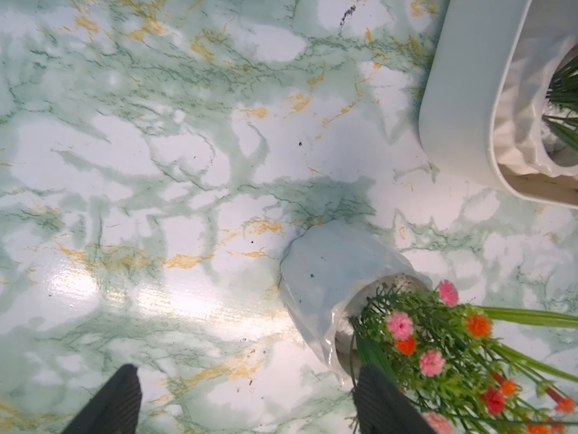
If I'm looking through this camera, how far away is the point at (156, 210)? Use centimeters. Format: JSON
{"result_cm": 22.3}
Depth-wise, the point at (576, 29) or the point at (541, 423): which comes first? Format: JSON
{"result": "point at (541, 423)"}
Quick one: how much further out is the point at (214, 357) than the point at (173, 230)? Use centimeters. Format: JSON
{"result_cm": 4.1}
For this image, determine the depth of the point at (462, 57). Use centimeters. Format: JSON
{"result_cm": 23.4}
How far off is the point at (462, 57) from the point at (576, 29)? Use centimeters. Format: JSON
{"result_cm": 5.7}
the depth at the point at (250, 185)? Use centimeters. Format: JSON
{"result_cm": 24.5}
